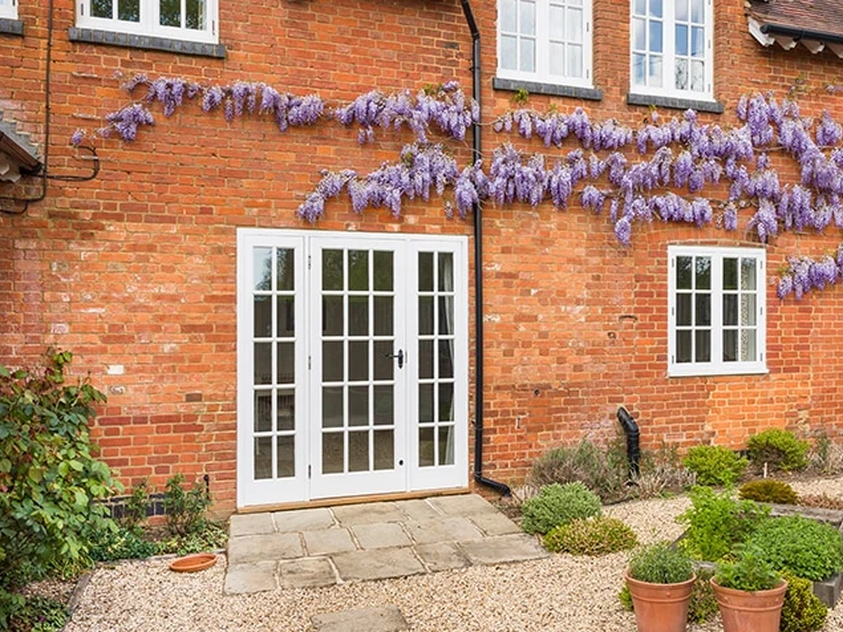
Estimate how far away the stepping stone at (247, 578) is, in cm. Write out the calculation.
Endpoints: (224, 580), (275, 575)
Real size ≈ 33.1 cm
Apparent size = sqrt((275 - 224)^2 + (580 - 575)^2) = 51 px
Focal length ≈ 800 px
Distance from the camera = focal length * real size / apparent size = 800 * 33.1 / 51 = 519.2 cm
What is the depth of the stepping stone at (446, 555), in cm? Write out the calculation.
Endpoints: (414, 547), (470, 563)
Real size ≈ 40.7 cm
Apparent size = sqrt((470 - 414)^2 + (563 - 547)^2) = 58 px
Distance from the camera = focal length * real size / apparent size = 800 * 40.7 / 58 = 561.4 cm
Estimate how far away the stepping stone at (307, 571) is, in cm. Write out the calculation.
Endpoints: (279, 576), (335, 571)
Real size ≈ 36.7 cm
Apparent size = sqrt((335 - 279)^2 + (576 - 571)^2) = 56 px
Distance from the camera = focal length * real size / apparent size = 800 * 36.7 / 56 = 524.3 cm
